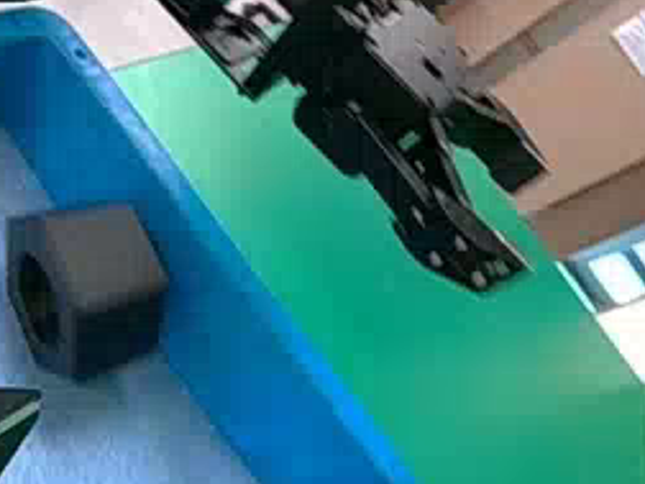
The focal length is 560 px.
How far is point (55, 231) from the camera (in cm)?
26.9
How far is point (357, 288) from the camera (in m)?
0.579
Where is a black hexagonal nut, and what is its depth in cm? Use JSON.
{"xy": [85, 270], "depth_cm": 26.9}
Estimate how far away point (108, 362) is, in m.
0.301
